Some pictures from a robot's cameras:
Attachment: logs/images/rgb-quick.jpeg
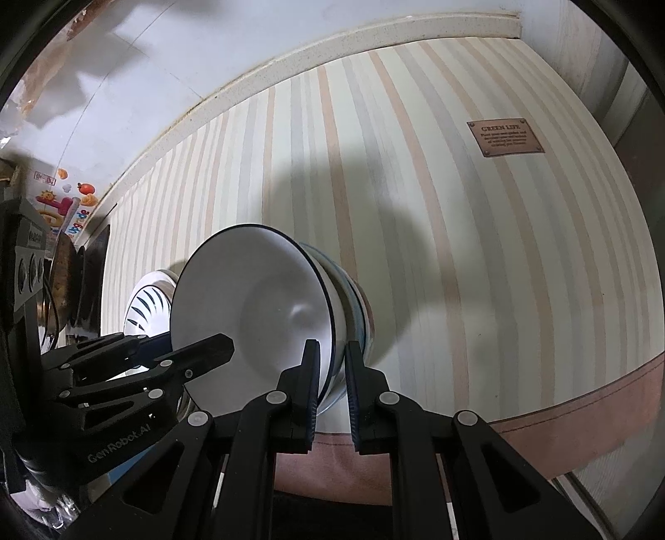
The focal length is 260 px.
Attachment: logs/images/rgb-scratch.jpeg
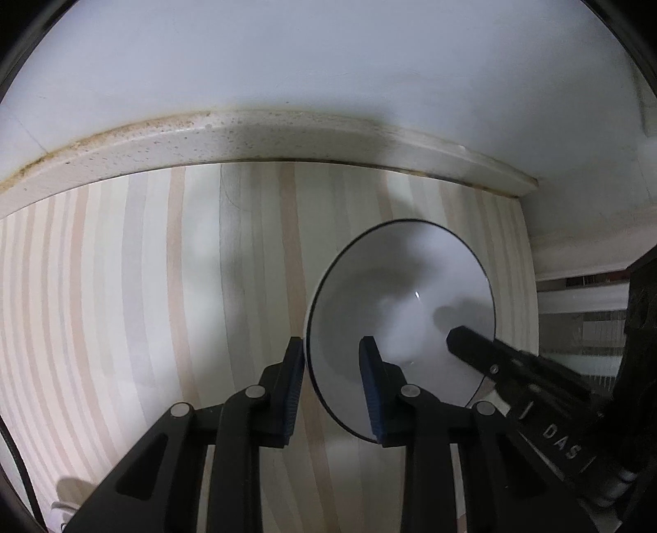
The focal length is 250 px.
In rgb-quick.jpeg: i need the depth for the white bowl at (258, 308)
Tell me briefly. Somewhere near 0.164m.
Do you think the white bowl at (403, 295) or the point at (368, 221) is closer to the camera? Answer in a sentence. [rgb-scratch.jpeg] The white bowl at (403, 295) is closer to the camera.
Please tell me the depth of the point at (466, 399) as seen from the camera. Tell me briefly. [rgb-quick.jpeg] Depth: 0.166m.
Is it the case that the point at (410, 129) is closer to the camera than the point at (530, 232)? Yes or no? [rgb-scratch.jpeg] yes
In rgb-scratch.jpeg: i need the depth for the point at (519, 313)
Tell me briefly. About 0.279m from the camera.
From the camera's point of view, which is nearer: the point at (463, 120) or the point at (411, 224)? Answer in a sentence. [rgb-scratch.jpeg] That would be the point at (411, 224).
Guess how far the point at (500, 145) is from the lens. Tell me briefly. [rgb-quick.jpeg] 0.182m or so.
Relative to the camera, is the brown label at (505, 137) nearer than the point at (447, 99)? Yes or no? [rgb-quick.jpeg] yes
